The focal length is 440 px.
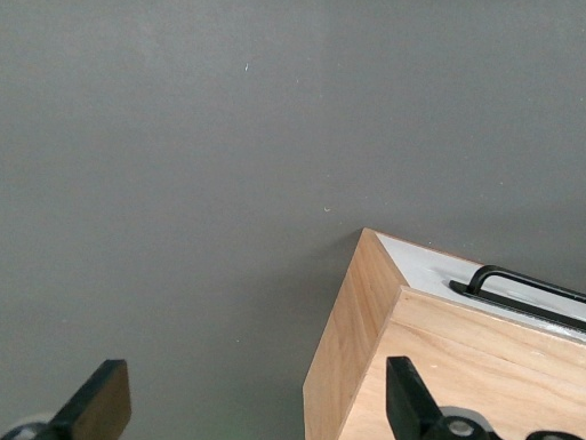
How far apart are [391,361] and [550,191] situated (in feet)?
1.78

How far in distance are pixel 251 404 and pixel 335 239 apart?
0.28 metres

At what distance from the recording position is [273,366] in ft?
2.12

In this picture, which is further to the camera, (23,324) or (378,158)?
(23,324)

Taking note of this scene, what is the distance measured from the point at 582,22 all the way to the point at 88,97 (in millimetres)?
609

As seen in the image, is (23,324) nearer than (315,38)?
No

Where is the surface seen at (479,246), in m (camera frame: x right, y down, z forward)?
(0.252, 0.036, 0.601)

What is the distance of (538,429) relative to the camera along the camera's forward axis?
42.6cm

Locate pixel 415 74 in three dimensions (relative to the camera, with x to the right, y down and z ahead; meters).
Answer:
(0.150, -0.179, 0.545)

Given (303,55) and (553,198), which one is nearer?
(303,55)

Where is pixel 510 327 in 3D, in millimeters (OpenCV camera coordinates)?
(195, 97, 399)

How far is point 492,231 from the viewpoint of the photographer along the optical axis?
1.955ft

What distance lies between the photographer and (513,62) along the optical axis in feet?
1.78

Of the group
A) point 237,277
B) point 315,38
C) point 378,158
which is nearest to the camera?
point 315,38

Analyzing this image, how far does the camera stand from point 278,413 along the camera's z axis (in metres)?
0.67

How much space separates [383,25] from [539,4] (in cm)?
18.7

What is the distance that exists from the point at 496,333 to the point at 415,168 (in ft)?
0.80

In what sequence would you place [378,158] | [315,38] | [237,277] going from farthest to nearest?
[237,277] > [378,158] > [315,38]

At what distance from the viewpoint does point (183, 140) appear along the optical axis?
1.843 ft

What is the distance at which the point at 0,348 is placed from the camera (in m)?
0.64

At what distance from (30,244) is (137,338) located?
0.20 meters

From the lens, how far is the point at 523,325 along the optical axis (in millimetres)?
404

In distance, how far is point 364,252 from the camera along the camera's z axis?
553mm
